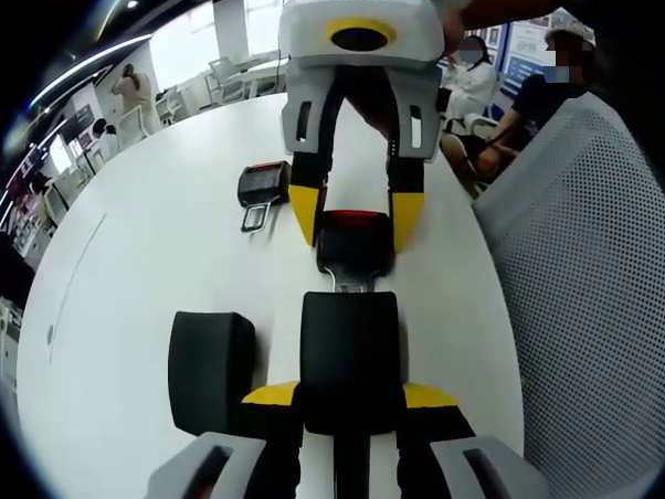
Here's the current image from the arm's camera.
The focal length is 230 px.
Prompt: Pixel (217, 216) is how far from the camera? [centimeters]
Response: Its depth is about 21.9 cm.

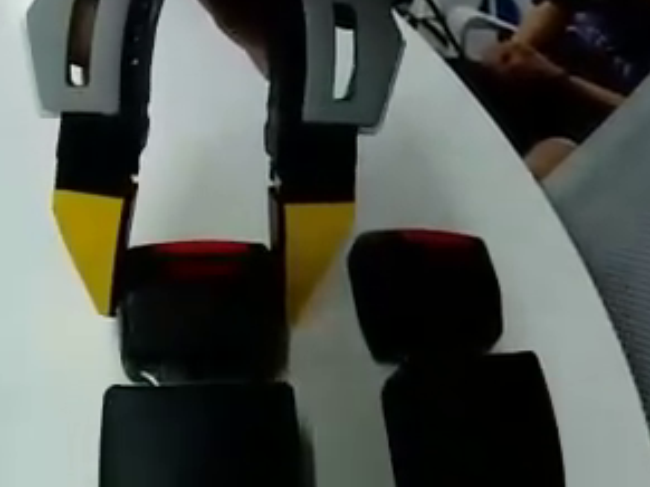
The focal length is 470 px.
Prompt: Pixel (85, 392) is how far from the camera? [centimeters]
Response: Its depth is about 13.9 cm.

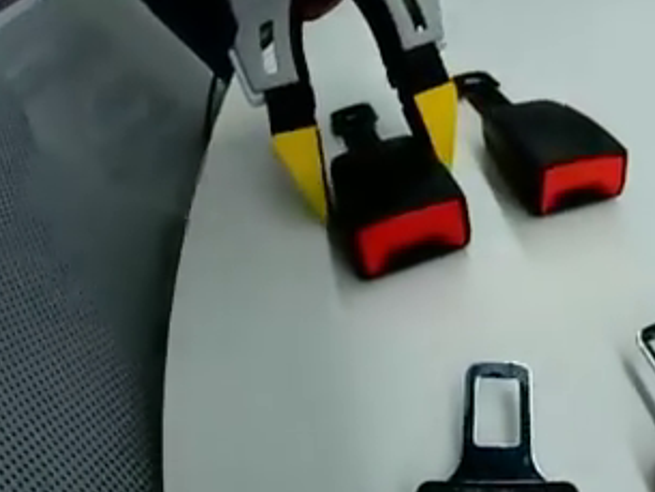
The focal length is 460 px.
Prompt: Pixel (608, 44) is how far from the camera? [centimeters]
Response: Its depth is about 34.4 cm.

